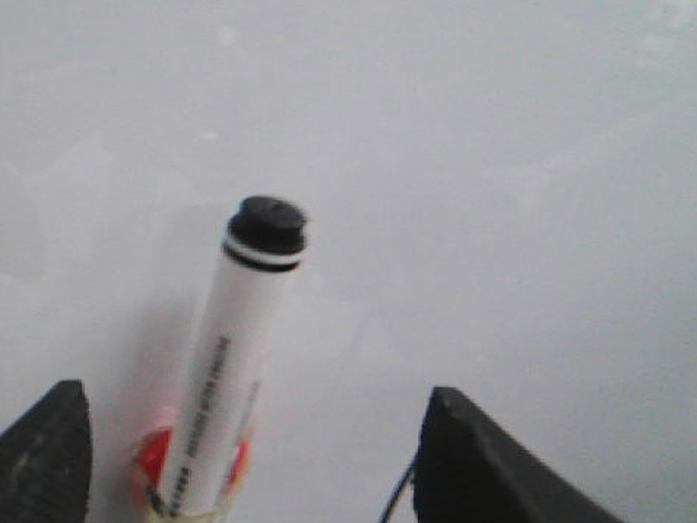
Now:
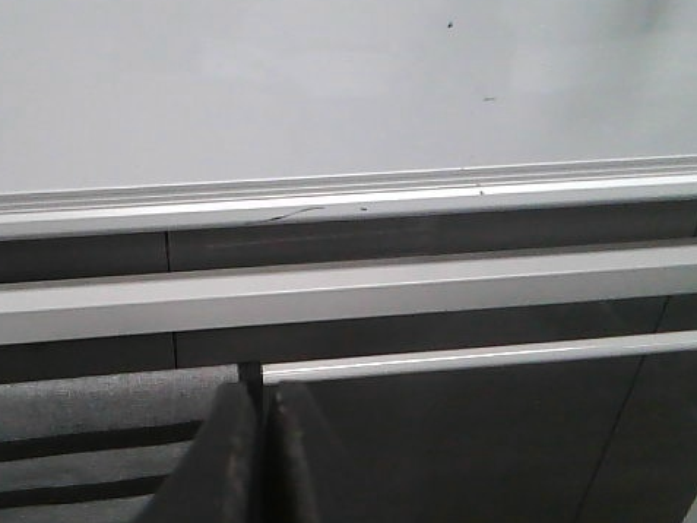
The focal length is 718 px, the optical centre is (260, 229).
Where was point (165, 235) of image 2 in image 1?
out of view
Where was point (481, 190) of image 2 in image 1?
out of view
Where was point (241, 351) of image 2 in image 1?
out of view
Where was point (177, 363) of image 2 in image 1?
out of view
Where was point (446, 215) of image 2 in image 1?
out of view
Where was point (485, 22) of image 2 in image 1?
out of view
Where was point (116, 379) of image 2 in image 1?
out of view
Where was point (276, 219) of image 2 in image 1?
out of view
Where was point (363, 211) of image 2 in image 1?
out of view
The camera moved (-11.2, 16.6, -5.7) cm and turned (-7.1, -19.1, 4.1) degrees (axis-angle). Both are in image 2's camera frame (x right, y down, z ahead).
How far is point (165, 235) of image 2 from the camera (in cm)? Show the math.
Same point in image 1: out of view, so can't triangulate
Depth ≈ 29.9 cm
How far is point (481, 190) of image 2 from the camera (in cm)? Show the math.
Same point in image 1: out of view, so can't triangulate
Depth ≈ 29.6 cm
